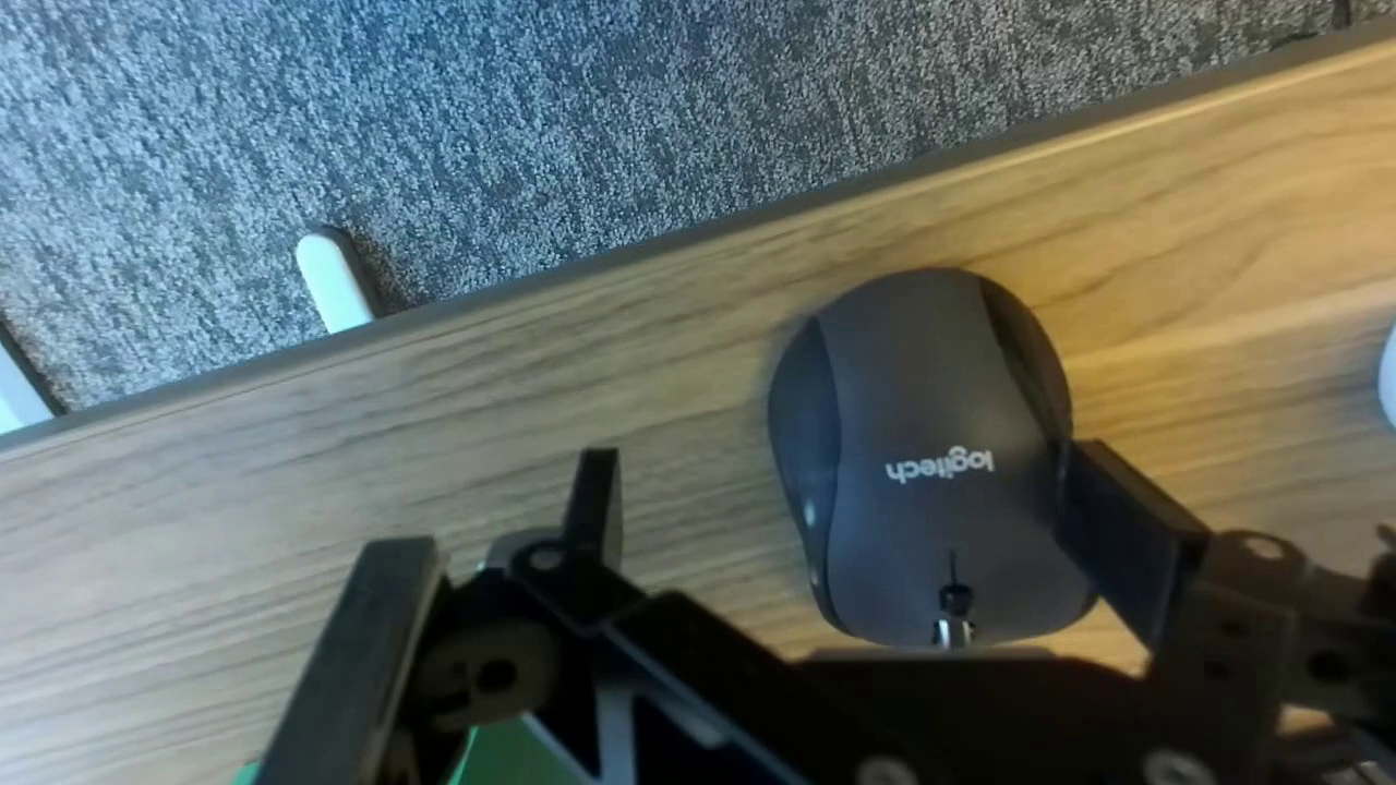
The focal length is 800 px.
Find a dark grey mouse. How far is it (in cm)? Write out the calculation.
Position in the image: (927, 424)
Opposite edges: (781, 478), (1069, 441)
Span in pixels = sqrt((1069 - 781)^2 + (478 - 441)^2) = 290 px
Actual span ≈ 5.9 cm
Distance from the camera = focal length * actual span / span in pixels = 800 * 5.9 / 290 = 16.3 cm
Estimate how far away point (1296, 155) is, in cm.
16.8
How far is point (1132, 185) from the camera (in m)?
0.172
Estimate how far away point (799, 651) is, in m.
0.231
